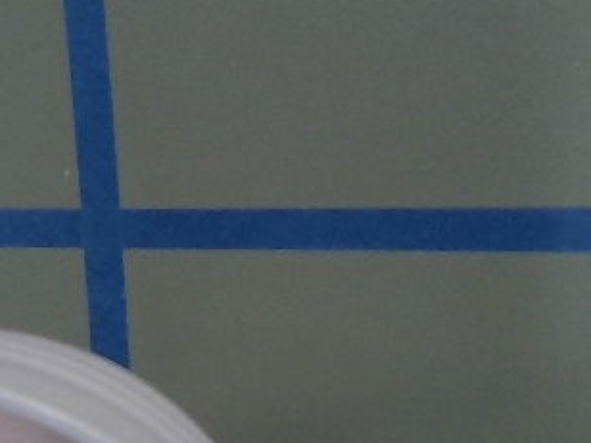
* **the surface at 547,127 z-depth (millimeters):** 195
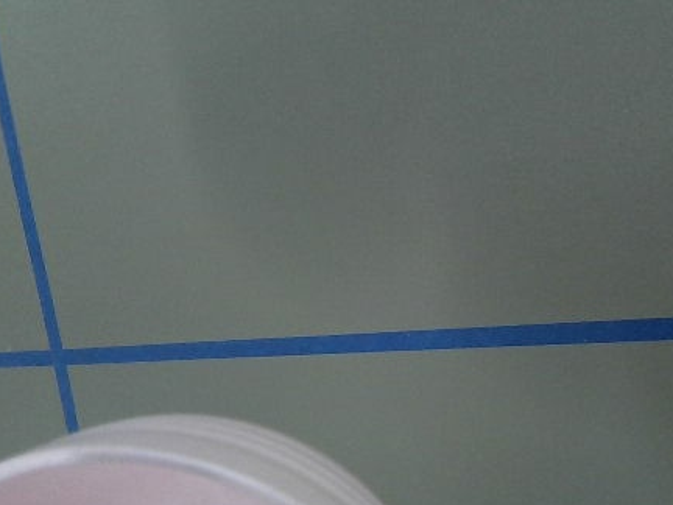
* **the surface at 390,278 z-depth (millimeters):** 352
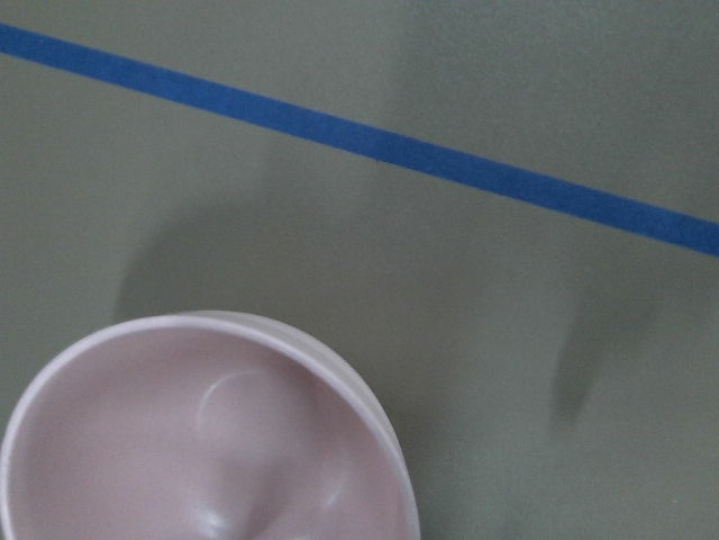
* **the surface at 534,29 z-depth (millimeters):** 165
